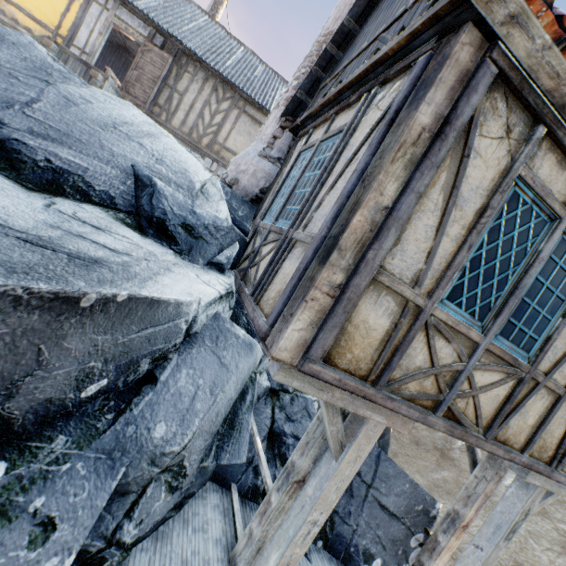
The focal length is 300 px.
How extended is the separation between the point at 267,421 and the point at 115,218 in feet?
14.7

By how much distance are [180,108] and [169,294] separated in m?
12.5

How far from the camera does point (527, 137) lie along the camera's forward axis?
2.60 m

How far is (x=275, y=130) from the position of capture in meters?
6.04

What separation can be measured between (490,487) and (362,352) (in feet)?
14.0

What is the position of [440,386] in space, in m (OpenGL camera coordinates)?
(1.59, -1.04, -3.04)

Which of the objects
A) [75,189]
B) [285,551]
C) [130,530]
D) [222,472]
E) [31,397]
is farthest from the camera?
[222,472]

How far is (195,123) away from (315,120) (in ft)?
30.9

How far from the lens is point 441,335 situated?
290 centimetres

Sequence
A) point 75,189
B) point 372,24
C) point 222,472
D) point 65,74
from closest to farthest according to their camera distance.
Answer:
point 75,189 → point 65,74 → point 372,24 → point 222,472

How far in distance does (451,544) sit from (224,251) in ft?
19.5

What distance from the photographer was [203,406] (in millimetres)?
3310

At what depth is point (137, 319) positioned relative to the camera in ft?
7.79

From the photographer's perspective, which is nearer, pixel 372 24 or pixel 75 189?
pixel 75 189

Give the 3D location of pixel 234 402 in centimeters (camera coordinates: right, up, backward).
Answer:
(-70, -172, -430)

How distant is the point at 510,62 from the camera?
2324 mm

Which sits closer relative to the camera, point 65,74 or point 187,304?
point 187,304

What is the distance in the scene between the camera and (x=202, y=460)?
3.77 meters

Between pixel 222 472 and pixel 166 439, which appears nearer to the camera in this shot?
pixel 166 439

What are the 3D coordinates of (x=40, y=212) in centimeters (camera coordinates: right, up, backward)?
(-190, 55, -228)

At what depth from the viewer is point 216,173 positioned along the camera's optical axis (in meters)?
13.1

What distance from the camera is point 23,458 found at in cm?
217

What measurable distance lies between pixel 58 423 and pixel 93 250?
1.42m
